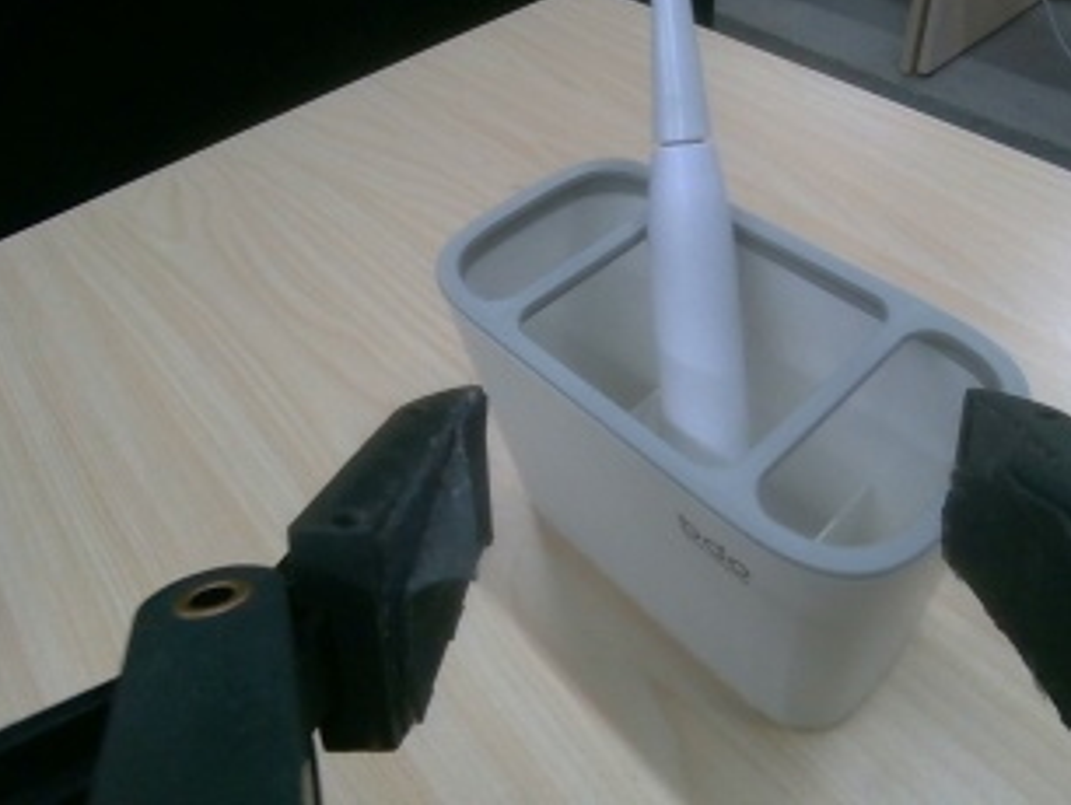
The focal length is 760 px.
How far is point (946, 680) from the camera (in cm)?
23.9
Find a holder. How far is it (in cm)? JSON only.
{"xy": [680, 558], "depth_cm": 18.8}
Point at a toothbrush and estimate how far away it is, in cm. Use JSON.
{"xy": [691, 295], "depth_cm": 20.4}
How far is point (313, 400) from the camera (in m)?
0.33
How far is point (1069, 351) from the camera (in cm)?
32.1
